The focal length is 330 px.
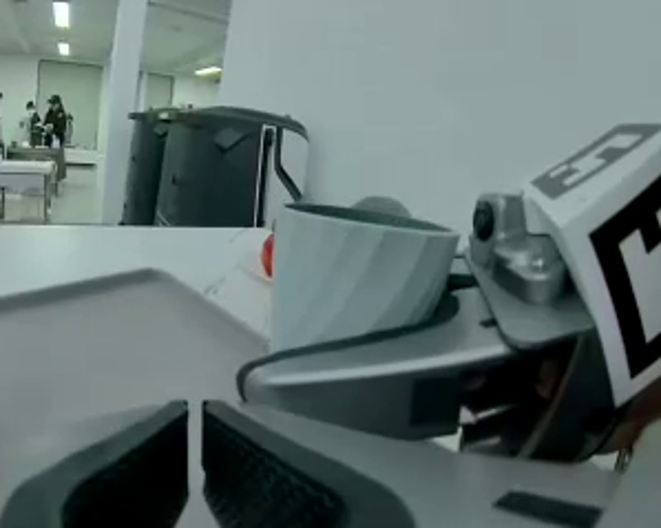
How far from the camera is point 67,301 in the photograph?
27.2 centimetres

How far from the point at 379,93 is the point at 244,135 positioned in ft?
2.244

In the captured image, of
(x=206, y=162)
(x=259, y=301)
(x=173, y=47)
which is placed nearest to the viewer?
(x=259, y=301)

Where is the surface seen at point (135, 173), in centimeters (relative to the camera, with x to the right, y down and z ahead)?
(-122.1, -59.8, 185.0)

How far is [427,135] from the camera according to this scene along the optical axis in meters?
1.414

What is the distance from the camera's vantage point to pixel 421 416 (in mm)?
113

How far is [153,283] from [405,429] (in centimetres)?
34.7

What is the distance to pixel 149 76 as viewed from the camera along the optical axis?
365.6cm

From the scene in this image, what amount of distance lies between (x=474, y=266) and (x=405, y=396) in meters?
0.084

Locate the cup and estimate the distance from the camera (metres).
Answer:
(361, 279), 0.126 metres

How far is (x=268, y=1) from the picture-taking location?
6.658 ft

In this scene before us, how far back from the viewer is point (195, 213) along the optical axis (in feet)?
4.498

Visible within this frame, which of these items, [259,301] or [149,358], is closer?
[149,358]

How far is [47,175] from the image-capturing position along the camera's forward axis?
1.971m

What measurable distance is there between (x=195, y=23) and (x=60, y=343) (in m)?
4.688

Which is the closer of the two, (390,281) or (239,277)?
(390,281)

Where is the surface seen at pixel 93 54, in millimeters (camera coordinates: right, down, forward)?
(-3148, -3126, 3419)

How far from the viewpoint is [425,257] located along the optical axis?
12.7cm
